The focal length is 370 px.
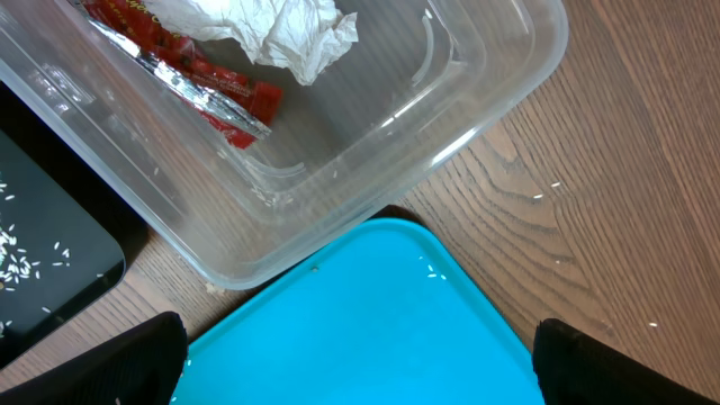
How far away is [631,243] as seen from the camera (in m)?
0.28

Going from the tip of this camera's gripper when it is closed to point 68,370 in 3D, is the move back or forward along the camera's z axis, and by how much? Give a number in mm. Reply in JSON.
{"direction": "back", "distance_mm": 33}

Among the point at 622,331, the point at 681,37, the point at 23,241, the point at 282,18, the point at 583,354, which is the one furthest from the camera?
the point at 622,331

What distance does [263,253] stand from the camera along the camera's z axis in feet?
0.91

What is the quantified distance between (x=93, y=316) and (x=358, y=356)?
215mm

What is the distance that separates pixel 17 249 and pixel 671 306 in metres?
0.52

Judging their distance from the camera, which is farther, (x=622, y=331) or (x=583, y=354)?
(x=622, y=331)

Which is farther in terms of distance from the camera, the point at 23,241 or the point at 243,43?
the point at 23,241

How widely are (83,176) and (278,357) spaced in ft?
0.65

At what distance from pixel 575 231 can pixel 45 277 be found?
0.41m

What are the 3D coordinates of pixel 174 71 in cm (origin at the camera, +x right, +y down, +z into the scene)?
(-9.8, -6.9, 18.9)

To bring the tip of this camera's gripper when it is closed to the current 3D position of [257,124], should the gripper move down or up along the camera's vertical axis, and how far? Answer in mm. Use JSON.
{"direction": "up", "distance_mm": 79}

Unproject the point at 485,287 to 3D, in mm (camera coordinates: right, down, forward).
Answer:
(99, 67, 293)

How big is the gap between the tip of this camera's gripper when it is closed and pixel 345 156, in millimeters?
173

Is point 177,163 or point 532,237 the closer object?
point 177,163

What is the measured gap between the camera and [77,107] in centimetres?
23.8

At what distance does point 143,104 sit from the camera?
0.24 metres

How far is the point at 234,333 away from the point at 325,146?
0.17m

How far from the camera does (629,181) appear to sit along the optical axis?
26.9 cm

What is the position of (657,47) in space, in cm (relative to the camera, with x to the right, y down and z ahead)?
(19.7, -10.4, 24.1)

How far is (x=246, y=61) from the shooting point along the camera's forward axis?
0.23 metres

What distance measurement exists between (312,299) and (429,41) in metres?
0.20

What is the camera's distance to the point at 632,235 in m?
0.28

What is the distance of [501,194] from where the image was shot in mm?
269

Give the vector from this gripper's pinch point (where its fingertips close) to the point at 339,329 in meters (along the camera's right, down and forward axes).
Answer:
(-0.018, 0.068, 0.201)

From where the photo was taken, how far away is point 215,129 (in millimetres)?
245

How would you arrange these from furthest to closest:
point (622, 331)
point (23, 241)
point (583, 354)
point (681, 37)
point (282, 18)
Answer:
point (622, 331) → point (23, 241) → point (681, 37) → point (282, 18) → point (583, 354)
